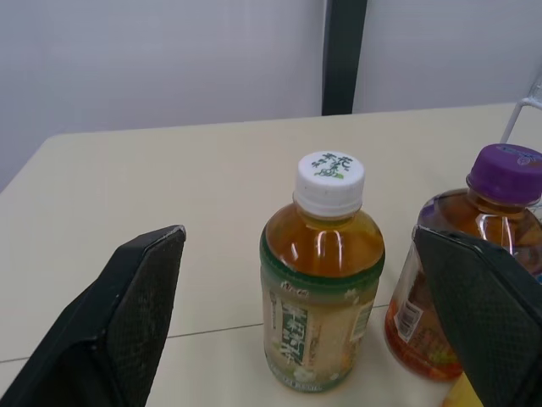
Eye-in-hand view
pixel column 25, row 179 distance to camera ... 44 centimeters
farther from camera (pixel column 352, row 315 vs pixel column 111, row 322) ... pixel column 352, row 315
pixel column 398, row 368 depth (from camera) ... 23 centimeters
distance camera to pixel column 309, row 354 ... 18 centimeters
estimated depth of pixel column 306, row 346 ... 18 centimeters
direct distance pixel column 309, row 354–pixel column 25, row 179 ... 45 centimeters
camera range to pixel column 480, row 349 ... 7 centimeters
pixel column 398, row 368–pixel column 480, row 349 distance ... 18 centimeters
